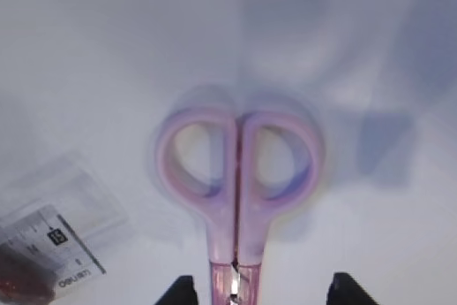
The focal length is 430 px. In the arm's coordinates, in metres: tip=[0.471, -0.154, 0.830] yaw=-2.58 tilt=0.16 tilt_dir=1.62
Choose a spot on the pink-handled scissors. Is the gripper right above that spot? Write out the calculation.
Pink-handled scissors: pixel (237, 212)
Where the gripper would land: (265, 220)
Error right in the image ≈ -0.009 m
Error up in the image ≈ 0.002 m
Image right, in the arm's axes = (cos(yaw), sin(yaw)) = (cos(-2.58), sin(-2.58)) = (-0.846, -0.533)
Image up, in the arm's axes = (-sin(yaw), cos(yaw)) = (0.533, -0.846)
Move = error right × image right + error up × image up = -0.009 × (-0.846, -0.533) + 0.002 × (0.533, -0.846) = (0.009, 0.003) m
Goal = tip + move = (0.471, -0.154) + (0.009, 0.003) = (0.480, -0.151) m
Distance to move = √(0.009² + 0.003²) = 0.009 m
Lined up (within 0.02 m)? 0.009 < 0.02, so yes
